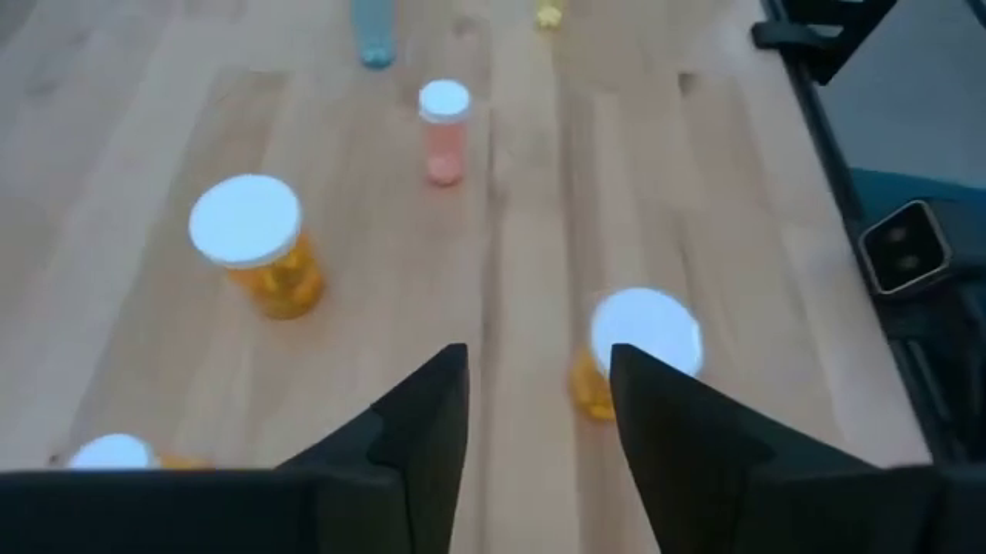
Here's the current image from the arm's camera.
If every pixel's x is replaced by the image width minus x, which side of the pink bottle at pixel (442, 99) does the white cap at pixel (244, 222) land on, right or left? Right
Of left or right, which half of the picture contains the white cap at pixel (244, 222)? Left
If the items were listed from top to bottom as they appear in the image, would the white cap at pixel (244, 222) come after the pink bottle at pixel (442, 99)? Yes
